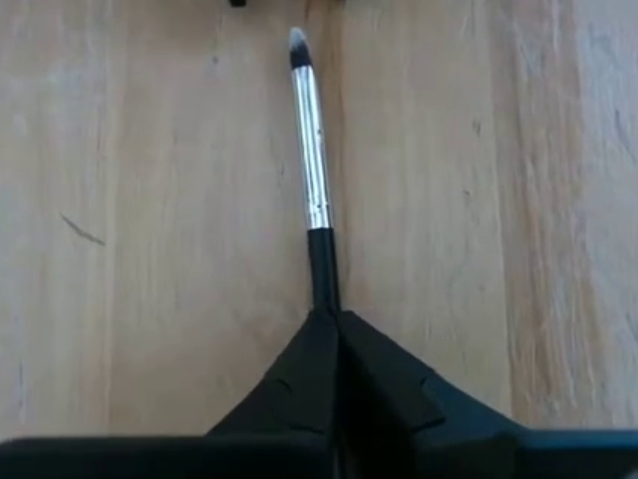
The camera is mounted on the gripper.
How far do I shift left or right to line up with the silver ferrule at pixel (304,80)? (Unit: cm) left: 0.5
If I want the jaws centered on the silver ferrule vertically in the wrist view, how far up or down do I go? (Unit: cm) up: 5.3
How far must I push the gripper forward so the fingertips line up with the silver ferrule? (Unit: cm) 2.1
